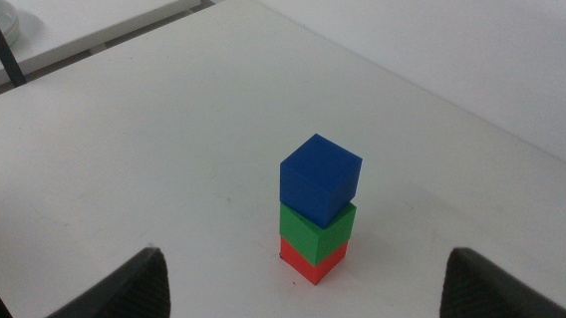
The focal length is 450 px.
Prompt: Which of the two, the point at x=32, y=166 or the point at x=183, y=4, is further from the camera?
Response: The point at x=183, y=4, it's more distant.

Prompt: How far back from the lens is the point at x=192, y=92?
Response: 66.6 cm from the camera.

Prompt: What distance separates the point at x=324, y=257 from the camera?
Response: Roughly 43.5 cm from the viewpoint.

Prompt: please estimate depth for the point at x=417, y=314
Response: Looks like 44.1 cm.

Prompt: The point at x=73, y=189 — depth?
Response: Estimated at 54.0 cm.

